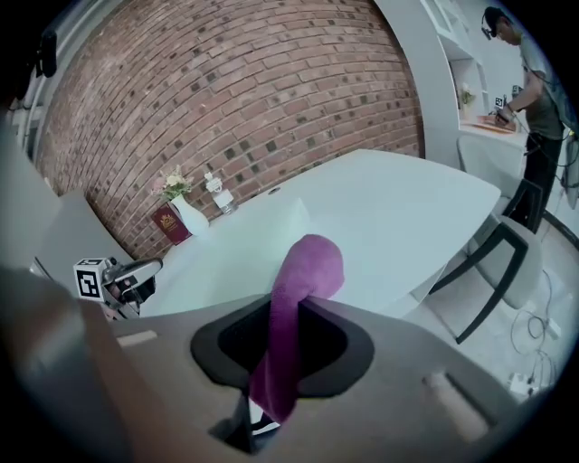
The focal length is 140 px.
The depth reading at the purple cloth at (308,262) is 11 centimeters.
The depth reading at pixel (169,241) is 71 centimeters.
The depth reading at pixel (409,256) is 15 centimeters.
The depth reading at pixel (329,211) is 30 centimeters.
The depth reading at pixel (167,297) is 32 centimeters.
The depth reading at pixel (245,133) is 52 centimeters.
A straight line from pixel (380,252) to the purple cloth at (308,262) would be 14 centimeters long.
